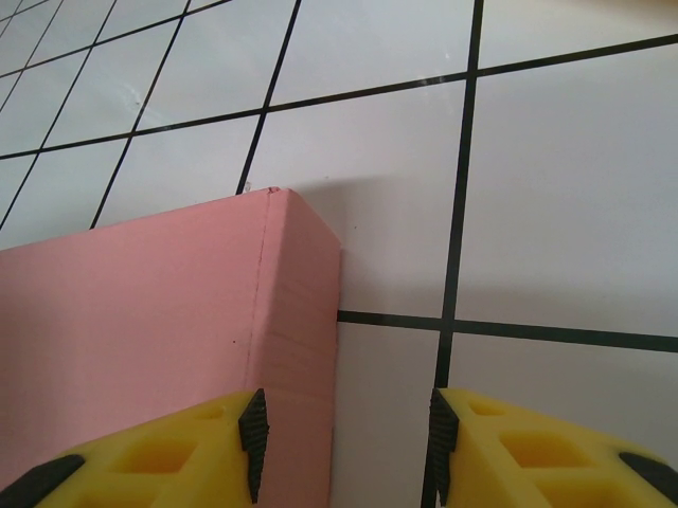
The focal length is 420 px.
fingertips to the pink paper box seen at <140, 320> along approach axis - 0.04 meters.
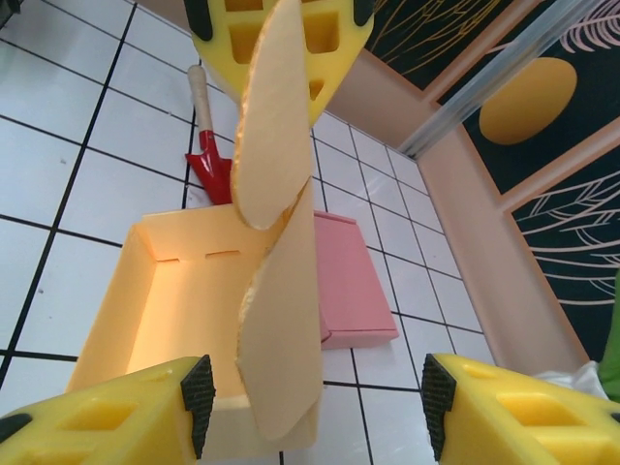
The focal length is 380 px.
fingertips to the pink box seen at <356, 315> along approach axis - 0.25 meters.
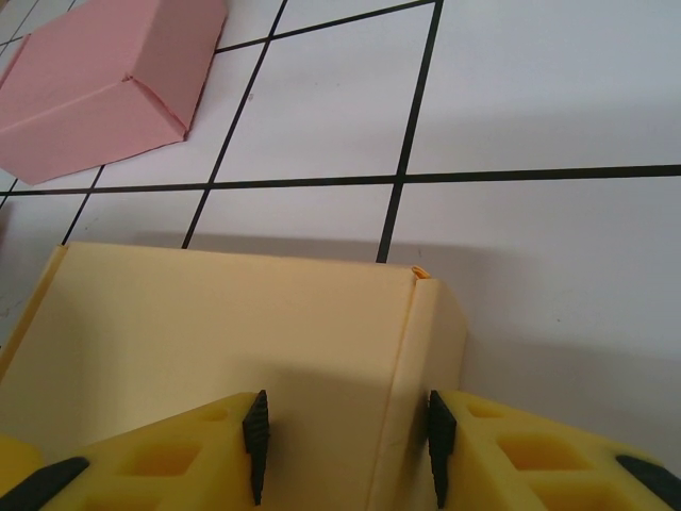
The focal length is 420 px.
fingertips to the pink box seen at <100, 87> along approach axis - 0.16 meters.
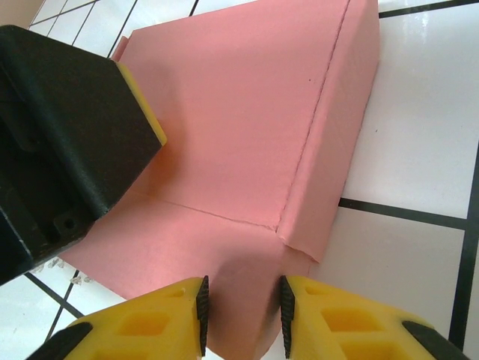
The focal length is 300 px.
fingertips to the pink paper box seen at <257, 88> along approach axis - 0.05 meters.
